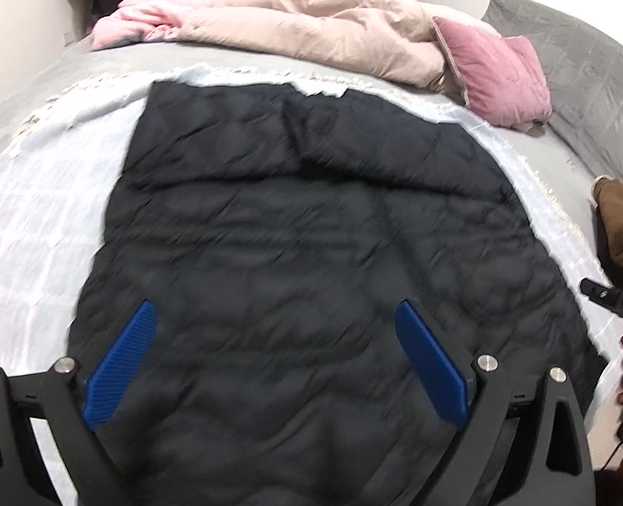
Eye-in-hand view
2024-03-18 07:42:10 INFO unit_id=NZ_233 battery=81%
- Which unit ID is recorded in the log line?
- NZ_233
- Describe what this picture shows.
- A large black quilted item is spread on a pale cloth over a bed, with a beige duvet and a pink pillow behind it and two blue-padded gripper fingers in front.
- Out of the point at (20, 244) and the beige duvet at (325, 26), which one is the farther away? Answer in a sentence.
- The beige duvet sits farther back.
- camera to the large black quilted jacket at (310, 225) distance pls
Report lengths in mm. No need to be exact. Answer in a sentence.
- That's 275 millimeters.
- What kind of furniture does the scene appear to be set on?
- A bed
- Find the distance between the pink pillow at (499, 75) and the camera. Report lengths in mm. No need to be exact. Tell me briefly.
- 656 millimeters, roughly.
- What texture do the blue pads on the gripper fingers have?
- Fine ridges or bumps
